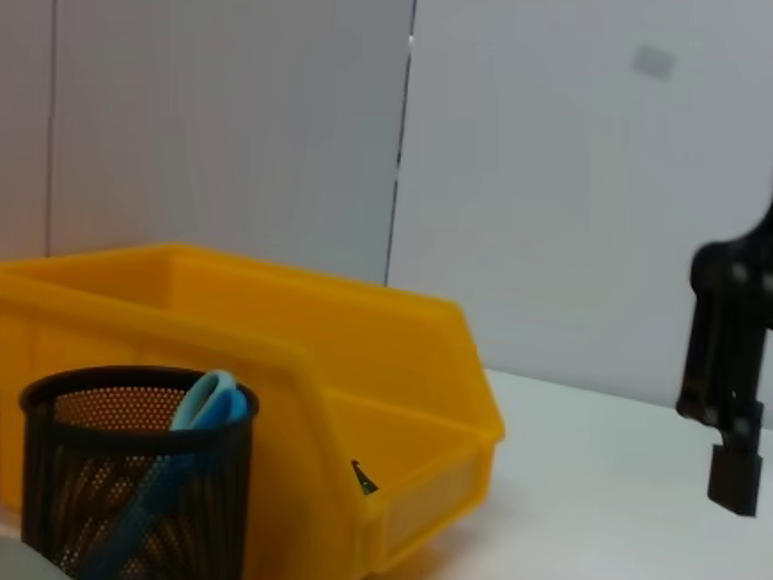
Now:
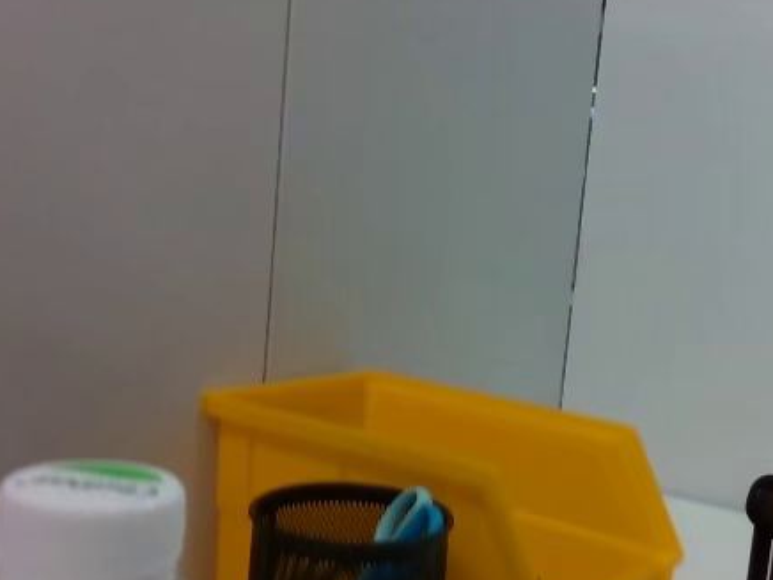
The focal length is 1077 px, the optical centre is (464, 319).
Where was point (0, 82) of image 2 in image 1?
out of view
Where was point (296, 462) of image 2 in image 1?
[85, 343]
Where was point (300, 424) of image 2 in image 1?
[87, 302]
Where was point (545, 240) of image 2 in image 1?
[368, 107]
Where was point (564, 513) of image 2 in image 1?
[384, 392]
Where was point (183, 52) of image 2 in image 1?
out of view
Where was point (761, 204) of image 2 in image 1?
[590, 74]
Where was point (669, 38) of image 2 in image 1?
out of view
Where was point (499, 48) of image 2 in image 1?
out of view
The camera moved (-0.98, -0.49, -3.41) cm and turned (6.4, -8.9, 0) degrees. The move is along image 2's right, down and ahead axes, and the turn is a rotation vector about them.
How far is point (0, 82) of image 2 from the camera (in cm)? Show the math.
Same point in image 1: out of view, so can't triangulate
Depth by eye ≈ 44.0 cm
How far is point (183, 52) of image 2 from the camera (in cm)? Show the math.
Same point in image 1: out of view, so can't triangulate
Depth by eye ≈ 52.2 cm
